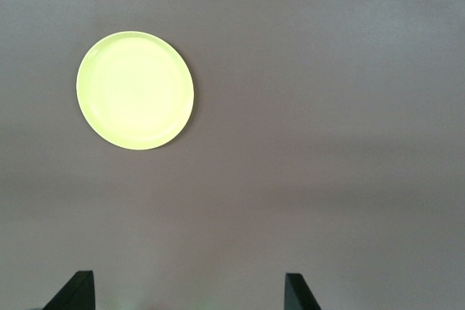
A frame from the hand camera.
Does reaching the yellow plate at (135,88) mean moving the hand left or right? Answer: Left, as far as I can tell.
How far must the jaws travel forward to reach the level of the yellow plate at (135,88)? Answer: Approximately 0.380 meters.
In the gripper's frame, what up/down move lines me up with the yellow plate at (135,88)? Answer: Shift 0.138 meters up.
